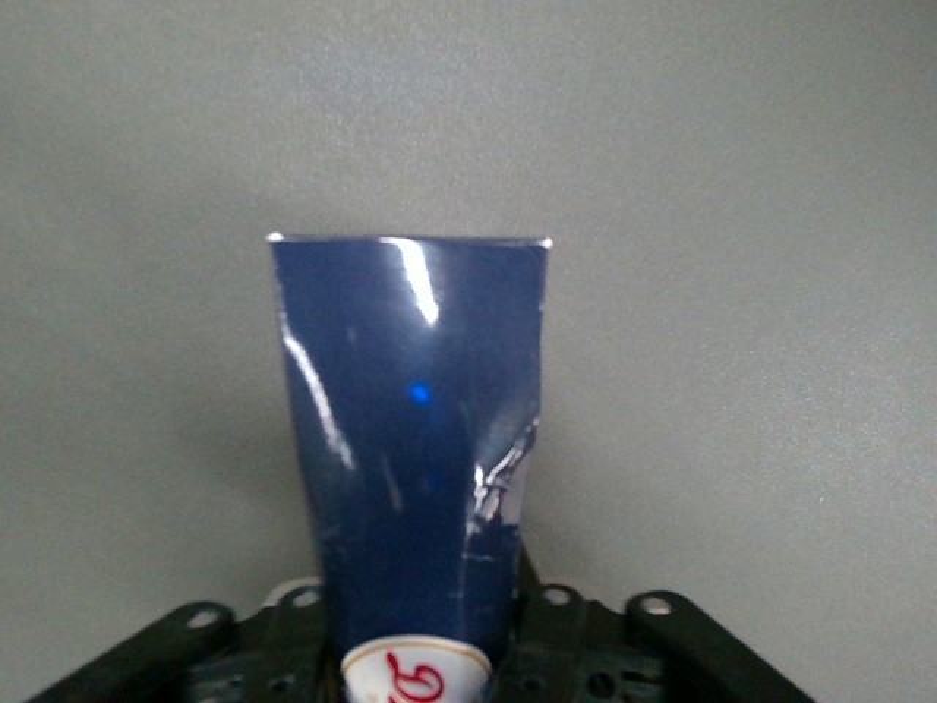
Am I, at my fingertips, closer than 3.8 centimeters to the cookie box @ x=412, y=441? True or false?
False
